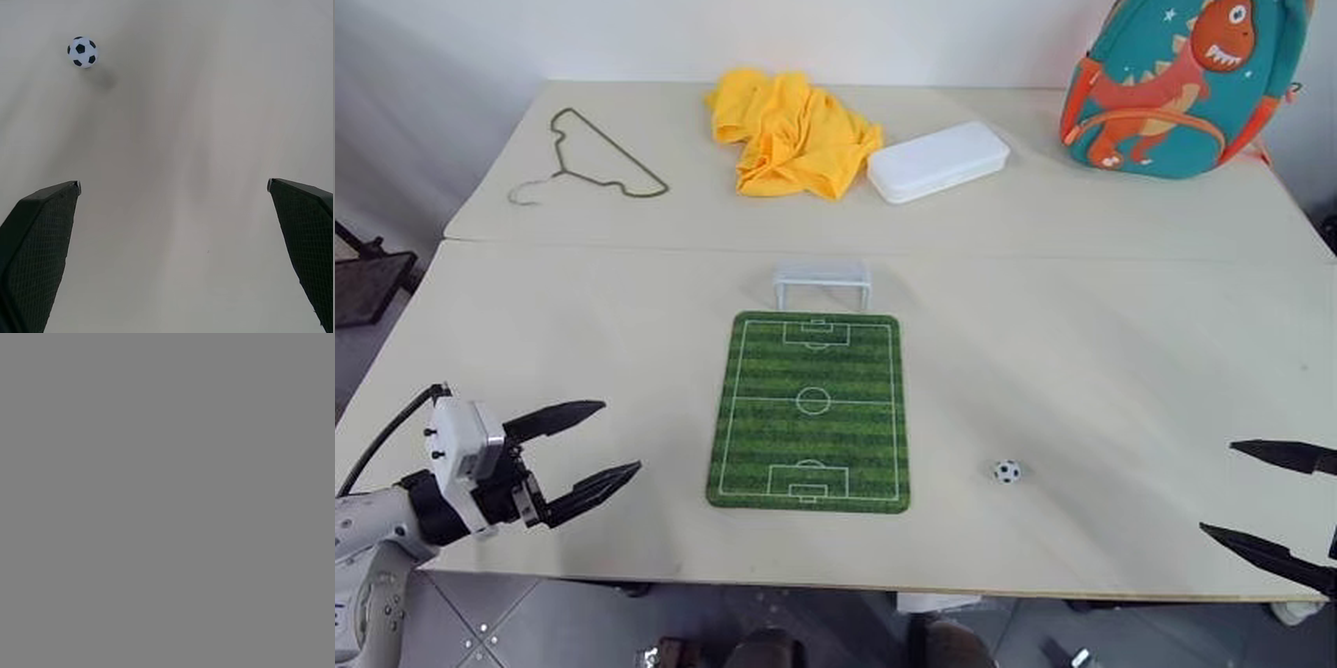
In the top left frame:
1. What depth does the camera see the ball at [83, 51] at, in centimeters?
Around 20.3cm
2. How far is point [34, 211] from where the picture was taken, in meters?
Around 0.070m
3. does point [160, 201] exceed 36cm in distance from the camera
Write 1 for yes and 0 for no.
0
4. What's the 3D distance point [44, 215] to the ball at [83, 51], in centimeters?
Around 16.6cm
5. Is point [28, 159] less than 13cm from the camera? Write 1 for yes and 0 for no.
0
